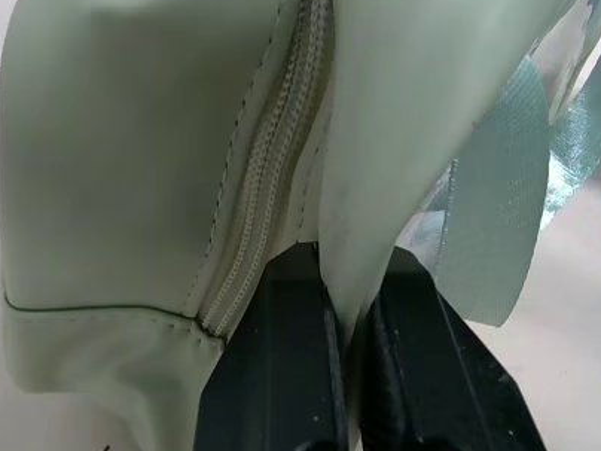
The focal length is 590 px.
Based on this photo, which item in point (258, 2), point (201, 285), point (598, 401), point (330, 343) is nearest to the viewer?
point (330, 343)

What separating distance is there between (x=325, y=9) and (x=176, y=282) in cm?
5.8

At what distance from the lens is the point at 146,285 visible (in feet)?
0.379

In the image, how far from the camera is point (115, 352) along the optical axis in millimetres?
127

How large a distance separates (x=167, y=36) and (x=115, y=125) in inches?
0.69

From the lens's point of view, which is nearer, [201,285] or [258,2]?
[258,2]

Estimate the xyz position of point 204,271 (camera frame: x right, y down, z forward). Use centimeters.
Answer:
(-1.8, 0.9, 11.3)

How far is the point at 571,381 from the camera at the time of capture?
0.227 m

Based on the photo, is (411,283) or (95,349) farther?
(95,349)

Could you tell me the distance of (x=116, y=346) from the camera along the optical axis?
125mm

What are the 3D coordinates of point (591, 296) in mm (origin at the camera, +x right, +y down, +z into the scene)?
(127, 31, 260)

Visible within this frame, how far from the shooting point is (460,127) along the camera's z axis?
0.068m

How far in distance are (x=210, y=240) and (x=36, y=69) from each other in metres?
0.041

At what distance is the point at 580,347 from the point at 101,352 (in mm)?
194

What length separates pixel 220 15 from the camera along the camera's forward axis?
8.8 cm

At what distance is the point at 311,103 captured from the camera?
0.305ft

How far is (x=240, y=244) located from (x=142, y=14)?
0.140 ft

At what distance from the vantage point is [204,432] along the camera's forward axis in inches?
2.41

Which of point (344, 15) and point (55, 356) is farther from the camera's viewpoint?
point (55, 356)

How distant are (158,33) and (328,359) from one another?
57mm

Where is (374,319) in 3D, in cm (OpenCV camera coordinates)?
(0.9, 1.1, 6.8)

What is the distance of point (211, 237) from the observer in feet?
0.357

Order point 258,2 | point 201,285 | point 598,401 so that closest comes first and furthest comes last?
point 258,2
point 201,285
point 598,401
